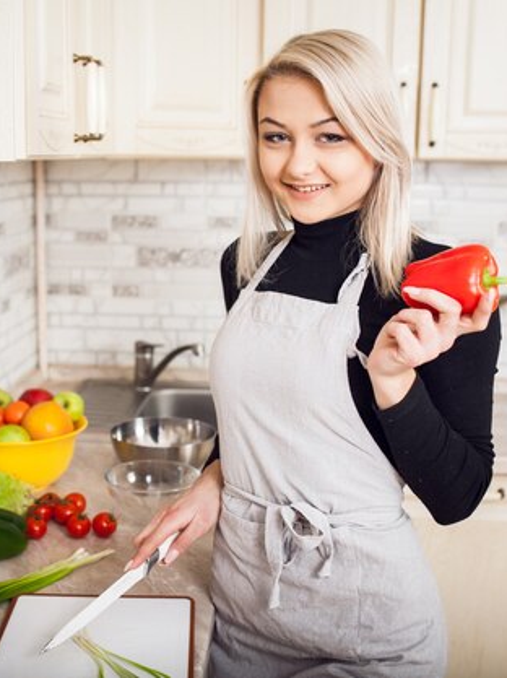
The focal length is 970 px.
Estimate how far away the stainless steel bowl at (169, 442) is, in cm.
229.7
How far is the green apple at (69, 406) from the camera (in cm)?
221.1
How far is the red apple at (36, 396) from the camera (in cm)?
222.9
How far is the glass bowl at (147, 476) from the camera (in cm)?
206.6
